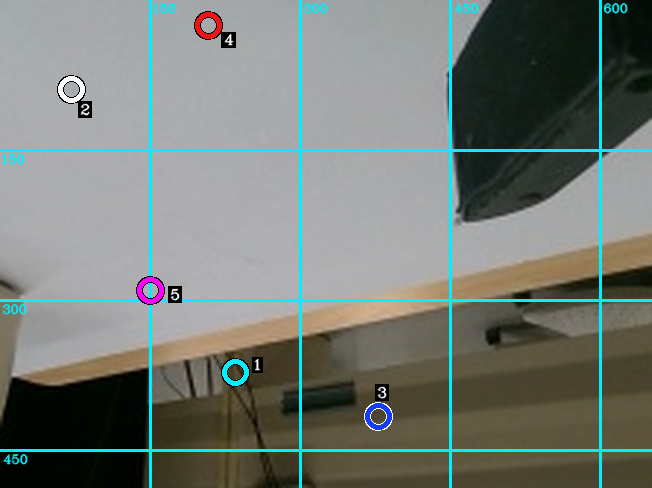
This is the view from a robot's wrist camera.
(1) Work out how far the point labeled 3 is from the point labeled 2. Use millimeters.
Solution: about 1404mm
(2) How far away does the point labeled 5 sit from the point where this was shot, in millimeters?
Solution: about 460mm
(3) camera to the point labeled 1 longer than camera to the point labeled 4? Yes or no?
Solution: yes
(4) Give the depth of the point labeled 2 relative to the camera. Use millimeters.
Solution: about 267mm
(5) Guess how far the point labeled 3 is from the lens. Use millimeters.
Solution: about 1565mm
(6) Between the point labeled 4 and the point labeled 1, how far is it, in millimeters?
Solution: about 1611mm
